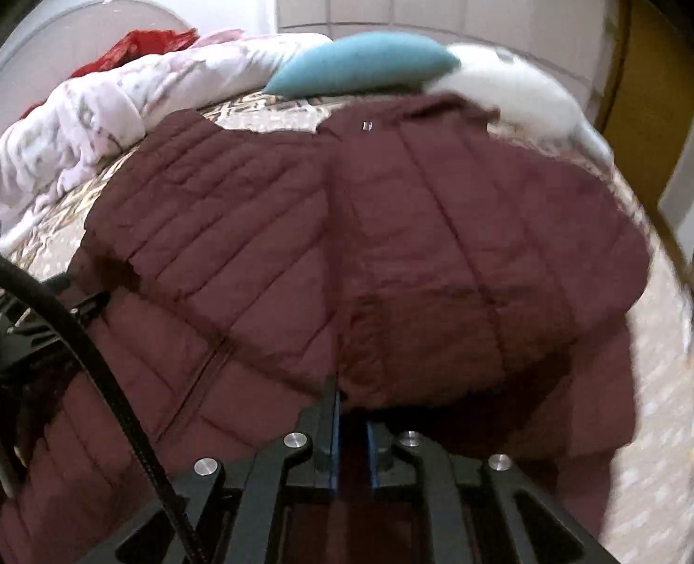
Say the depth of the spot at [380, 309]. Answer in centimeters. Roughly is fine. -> Around 10 centimeters.
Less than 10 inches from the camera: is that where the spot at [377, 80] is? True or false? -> False.
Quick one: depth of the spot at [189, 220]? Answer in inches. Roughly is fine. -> Around 7 inches.
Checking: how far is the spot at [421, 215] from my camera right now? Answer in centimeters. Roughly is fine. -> Around 12 centimeters.
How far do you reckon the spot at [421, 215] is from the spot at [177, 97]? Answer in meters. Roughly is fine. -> Around 0.69 meters.
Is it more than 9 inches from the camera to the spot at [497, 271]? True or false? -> False.
